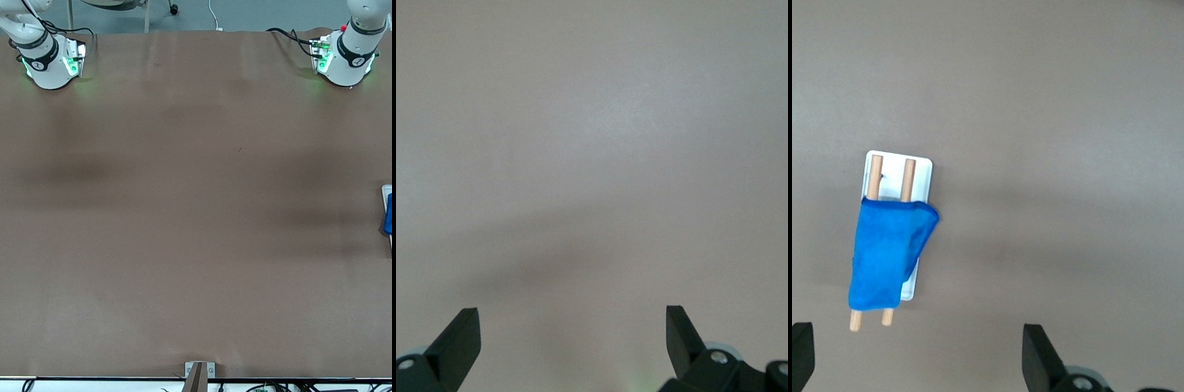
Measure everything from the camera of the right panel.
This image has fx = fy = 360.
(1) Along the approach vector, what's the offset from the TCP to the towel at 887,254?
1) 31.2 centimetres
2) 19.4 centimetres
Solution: 1)
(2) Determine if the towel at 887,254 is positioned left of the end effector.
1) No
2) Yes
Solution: 2)
